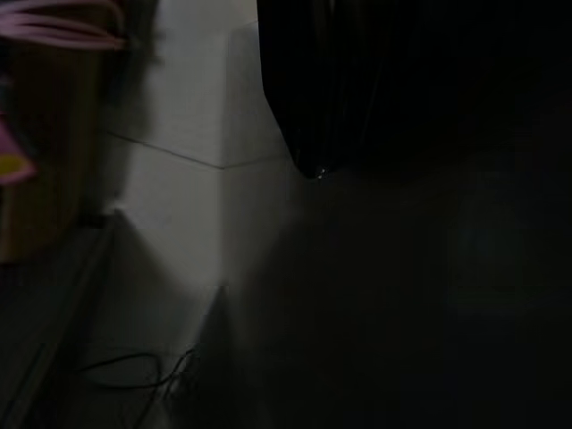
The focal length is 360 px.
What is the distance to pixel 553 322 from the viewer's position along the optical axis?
5.1cm

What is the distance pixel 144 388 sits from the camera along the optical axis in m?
0.075

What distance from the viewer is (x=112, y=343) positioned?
76 millimetres

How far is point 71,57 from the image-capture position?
0.090m

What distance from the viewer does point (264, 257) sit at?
0.090m

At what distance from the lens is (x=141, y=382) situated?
21.5 cm

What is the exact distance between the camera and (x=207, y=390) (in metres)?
0.083

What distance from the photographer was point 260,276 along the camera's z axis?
0.087 meters

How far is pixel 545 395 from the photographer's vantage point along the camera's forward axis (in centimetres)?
5.0
